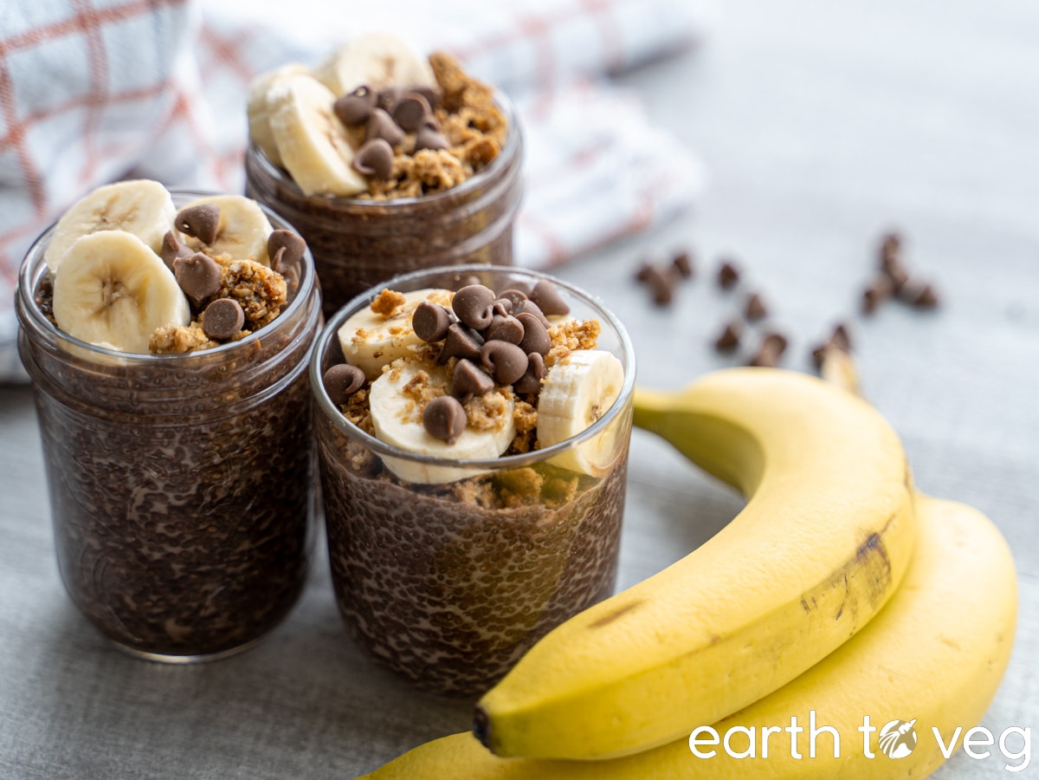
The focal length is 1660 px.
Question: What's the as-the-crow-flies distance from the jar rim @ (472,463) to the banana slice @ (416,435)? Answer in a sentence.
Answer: As the crow flies, the jar rim @ (472,463) to the banana slice @ (416,435) is 0.015 m.

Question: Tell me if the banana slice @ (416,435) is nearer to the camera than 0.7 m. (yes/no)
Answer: Yes

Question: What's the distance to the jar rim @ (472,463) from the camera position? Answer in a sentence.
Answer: The picture puts the jar rim @ (472,463) at a depth of 0.354 m.

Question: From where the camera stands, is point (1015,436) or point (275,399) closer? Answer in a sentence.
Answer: Of point (1015,436) and point (275,399), the one in front from the camera's view is point (275,399).

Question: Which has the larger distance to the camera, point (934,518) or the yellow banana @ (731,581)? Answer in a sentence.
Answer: Of point (934,518) and the yellow banana @ (731,581), the one farther from the camera is point (934,518).

